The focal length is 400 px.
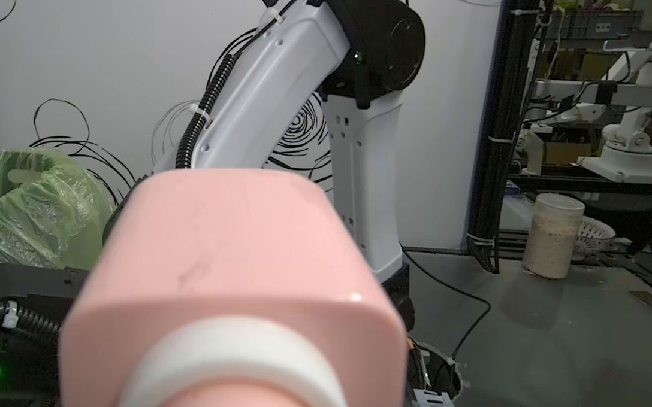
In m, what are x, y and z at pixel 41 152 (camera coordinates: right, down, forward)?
(-0.367, -0.059, 0.448)

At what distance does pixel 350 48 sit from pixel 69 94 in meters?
0.649

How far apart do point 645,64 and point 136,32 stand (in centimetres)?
83.4

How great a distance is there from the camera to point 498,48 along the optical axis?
0.738 meters

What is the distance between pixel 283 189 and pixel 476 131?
2.469ft

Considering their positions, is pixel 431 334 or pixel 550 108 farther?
pixel 550 108

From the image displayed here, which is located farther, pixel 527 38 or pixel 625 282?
pixel 625 282

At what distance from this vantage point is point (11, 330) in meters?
0.200

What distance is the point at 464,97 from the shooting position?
0.771 metres

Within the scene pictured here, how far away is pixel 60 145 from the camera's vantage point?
0.730m

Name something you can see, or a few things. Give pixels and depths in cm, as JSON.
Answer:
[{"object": "sharpener", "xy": [234, 285], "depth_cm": 6.7}]

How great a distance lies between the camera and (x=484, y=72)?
75.8 cm

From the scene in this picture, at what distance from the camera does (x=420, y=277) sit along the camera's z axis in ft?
2.528

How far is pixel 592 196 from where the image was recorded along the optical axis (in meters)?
1.280

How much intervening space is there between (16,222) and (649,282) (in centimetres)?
96.6

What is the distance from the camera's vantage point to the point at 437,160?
2.654 feet

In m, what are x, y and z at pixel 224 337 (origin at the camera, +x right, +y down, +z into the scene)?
(-0.016, 0.019, 0.062)

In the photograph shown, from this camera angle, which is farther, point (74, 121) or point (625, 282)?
point (625, 282)
